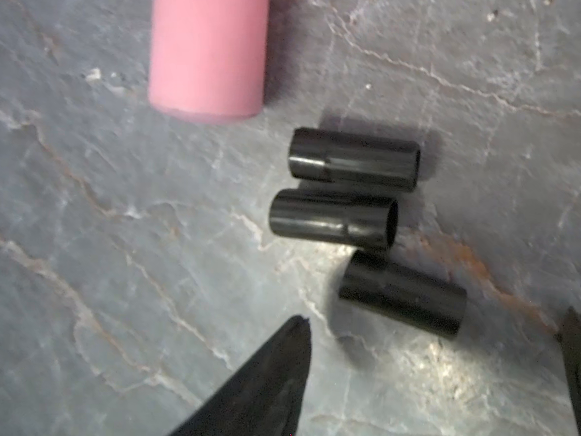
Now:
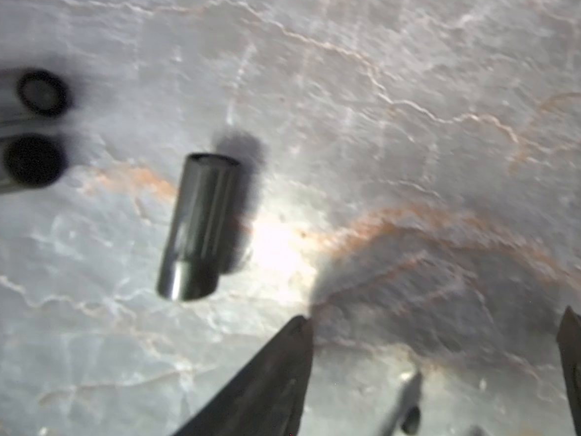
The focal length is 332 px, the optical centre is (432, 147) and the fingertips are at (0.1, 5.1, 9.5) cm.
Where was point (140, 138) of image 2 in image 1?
[470, 218]
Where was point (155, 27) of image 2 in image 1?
[514, 122]
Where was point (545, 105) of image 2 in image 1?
out of view
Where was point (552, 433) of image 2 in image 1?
out of view
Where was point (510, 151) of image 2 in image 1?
out of view
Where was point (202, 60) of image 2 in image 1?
[551, 162]
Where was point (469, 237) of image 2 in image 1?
out of view
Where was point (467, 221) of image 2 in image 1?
out of view
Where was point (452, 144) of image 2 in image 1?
out of view
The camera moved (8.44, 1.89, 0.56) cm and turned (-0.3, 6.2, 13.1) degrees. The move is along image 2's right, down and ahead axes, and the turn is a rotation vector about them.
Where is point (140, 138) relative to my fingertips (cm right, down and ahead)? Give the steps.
Match in image 1: (470, 218)
Lens distortion: small
Corrected for the turn = (470, 218) rotated by (0.3, -6.2, -13.1) degrees = (449, 209)
Shift in x = 449 - 140 = 309 px
Pixels from centre = 449 - 432 = 17 px
Depth = (focal length · move right - pixels from centre · move ahead) / shift = (332 · 8.44 - 17 · 0.56) / 309 = (2802.08 - 9.52) / 309 = 2792.56 / 309 = 9.0 cm
Right of the camera = (x - centre x) · depth / focal length = (140 - 432) · 9.0 / 332 = -7.9 cm
Down from the camera = (y - centre y) · depth / focal length = (138 - 147) · 9.0 / 332 = -0.2 cm
From the fingertips = (right, down, depth) - fingertips = (-7.9, -0.2, 9.0) - (0.1, 5.1, 9.5) = (-8.0, -5.3, -0.5) cm
Would closing now pinch that exact spot? no
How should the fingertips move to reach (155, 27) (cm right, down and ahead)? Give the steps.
Match in image 1: (514, 122)
Lens distortion: small
Corrected for the turn = (514, 122) rotated by (0.3, -6.2, -13.1) degrees = (469, 107)
Shift in x = 469 - 155 = 314 px
Pixels from centre = 469 - 432 = 37 px
Depth = (focal length · move right - pixels from centre · move ahead) / shift = (332 · 8.44 - 37 · 0.56) / 314 = (2802.08 - 20.72) / 314 = 2781.36 / 314 = 8.9 cm
Right of the camera ≈ -7.4 cm
Down from the camera ≈ -3.0 cm
From the fingertips = (right, down, depth) - fingertips = (-7.4, -3.0, 8.9) - (0.1, 5.1, 9.5) = (-7.5, -8.1, -0.6) cm
Would closing now pinch that exact spot? no
